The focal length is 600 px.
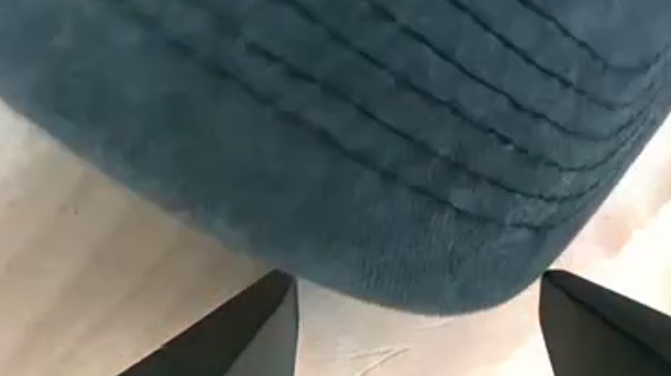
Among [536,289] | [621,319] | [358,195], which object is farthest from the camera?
[536,289]

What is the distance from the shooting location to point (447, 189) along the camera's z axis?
10.6 centimetres

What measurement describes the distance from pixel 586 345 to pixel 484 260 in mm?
30

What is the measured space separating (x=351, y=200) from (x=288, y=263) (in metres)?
0.015

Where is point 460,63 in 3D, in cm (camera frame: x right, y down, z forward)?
(2.1, -2.1, 9.9)

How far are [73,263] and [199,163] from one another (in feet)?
0.078

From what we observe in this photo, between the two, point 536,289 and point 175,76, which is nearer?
point 175,76

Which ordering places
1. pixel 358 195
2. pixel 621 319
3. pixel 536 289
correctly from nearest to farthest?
1. pixel 621 319
2. pixel 358 195
3. pixel 536 289

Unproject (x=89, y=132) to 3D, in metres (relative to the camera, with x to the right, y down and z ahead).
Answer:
(-0.036, -0.008, 0.088)

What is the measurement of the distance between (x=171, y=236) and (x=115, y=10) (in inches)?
1.37

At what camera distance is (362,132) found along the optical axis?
0.324 feet

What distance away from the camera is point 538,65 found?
104 mm

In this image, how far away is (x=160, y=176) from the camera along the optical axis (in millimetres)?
93

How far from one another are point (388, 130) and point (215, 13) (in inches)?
1.29

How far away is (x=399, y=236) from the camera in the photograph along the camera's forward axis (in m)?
0.106

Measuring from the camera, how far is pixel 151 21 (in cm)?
8.5

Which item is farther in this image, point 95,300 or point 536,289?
point 536,289

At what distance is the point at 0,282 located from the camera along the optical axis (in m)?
0.086

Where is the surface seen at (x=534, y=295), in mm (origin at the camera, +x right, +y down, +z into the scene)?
(42, 23, 125)

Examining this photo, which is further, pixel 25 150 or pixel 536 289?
pixel 536 289

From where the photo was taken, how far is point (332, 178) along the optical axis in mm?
100

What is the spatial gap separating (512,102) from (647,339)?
0.153ft

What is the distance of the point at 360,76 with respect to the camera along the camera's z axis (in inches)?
3.77
